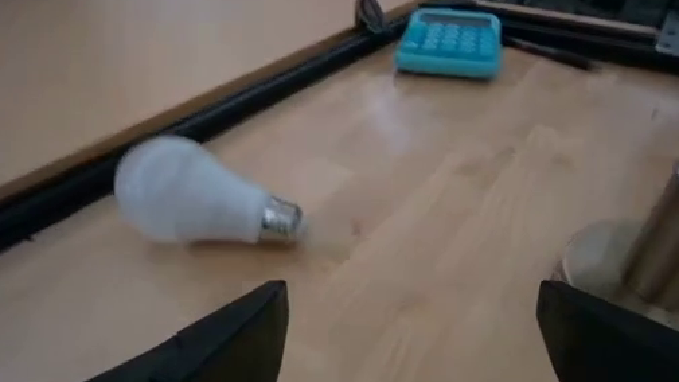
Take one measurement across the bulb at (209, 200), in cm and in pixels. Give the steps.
True span ≈ 4.9 cm
Edges: (209, 152), (209, 240)
Apparent span = 240 − 152 = 88 px
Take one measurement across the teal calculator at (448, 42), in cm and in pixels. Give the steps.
True span ≈ 10.5 cm
Edges: (401, 38), (500, 48)
Apparent span = √((500 − 401)² + (48 − 38)²) = 100 px
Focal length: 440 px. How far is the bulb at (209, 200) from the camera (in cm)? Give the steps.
Depth = focal length × true span ÷ apparent span = 440 × 4.9 ÷ 88 = 24.5 cm
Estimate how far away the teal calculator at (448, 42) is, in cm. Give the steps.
Depth = focal length × true span ÷ apparent span = 440 × 10.5 ÷ 100 = 46.2 cm
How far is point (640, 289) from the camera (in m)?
0.210
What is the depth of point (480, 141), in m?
0.350
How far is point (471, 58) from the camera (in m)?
0.434
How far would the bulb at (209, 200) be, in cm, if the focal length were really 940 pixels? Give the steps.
Depth = focal length × true span ÷ apparent span = 940 × 4.9 ÷ 88 = 52.3 cm
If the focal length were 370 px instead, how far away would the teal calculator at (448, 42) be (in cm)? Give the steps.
Depth = focal length × true span ÷ apparent span = 370 × 10.5 ÷ 100 = 38.9 cm
